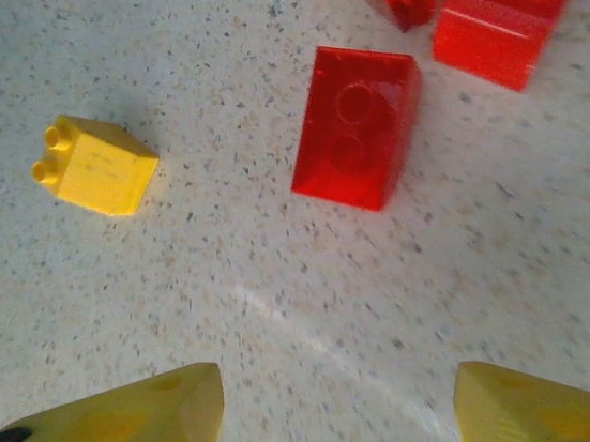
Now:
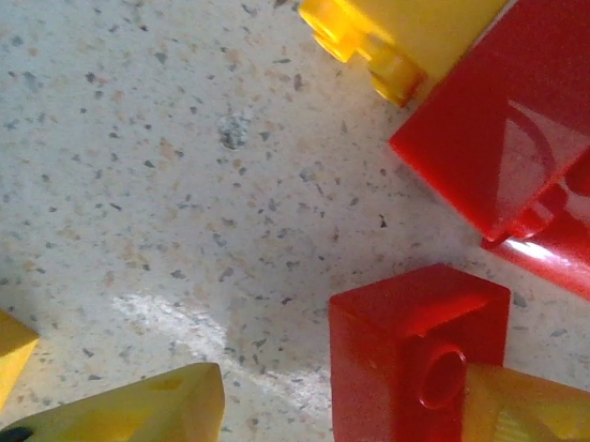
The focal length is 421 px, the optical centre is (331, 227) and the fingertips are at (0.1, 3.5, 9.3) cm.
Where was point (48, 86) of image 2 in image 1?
out of view
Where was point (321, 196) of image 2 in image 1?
[329, 39]
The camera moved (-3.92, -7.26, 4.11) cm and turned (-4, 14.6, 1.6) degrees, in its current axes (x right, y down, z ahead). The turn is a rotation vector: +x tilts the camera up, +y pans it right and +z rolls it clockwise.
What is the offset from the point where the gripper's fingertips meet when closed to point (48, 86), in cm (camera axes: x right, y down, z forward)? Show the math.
Same point in image 1: out of view, so can't triangulate
Depth ≈ 10.8 cm
Right of the camera ≈ -7.4 cm
Down from the camera ≈ -3.7 cm
From the fingertips = (right, down, depth) − fingertips = (-7.4, -3.7, 10.8) − (0.1, 3.5, 9.3) = (-7.5, -7.2, 1.5) cm
Would closing now pinch that exact spot? no
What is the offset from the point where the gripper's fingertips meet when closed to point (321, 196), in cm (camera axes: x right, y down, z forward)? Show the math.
Same point in image 1: (329, 39)
Lens distortion: small
With the camera's turn undone = (329, 39) rotated by (4, -14.6, -1.6) degrees = (211, -4)
Shift in y = -4 − 196 = -200 px
Pixels from centre = -4 − 227 = -231 px
Depth = (focal length × move down − pixels from centre × move ahead) ÷ shift = (421 × (-7.26) − (-231) × 4.11) ÷ (-200) = (-3056.46 − (-949.41)) ÷ (-200) = -2107.05 ÷ (-200) = 10.5 cm
Right of the camera = (x − centre x) × depth ÷ focal length = (321 − 331) × 10.5 ÷ 421 = -0.2 cm
Down from the camera = (y − centre y) × depth ÷ focal length = (196 − 227) × 10.5 ÷ 421 = -0.8 cm
From the fingertips = (right, down, depth) − fingertips = (-0.2, -0.8, 10.5) − (0.1, 3.5, 9.3) = (-0.3, -4.3, 1.2) cm
Would closing now pinch that exact spot? no
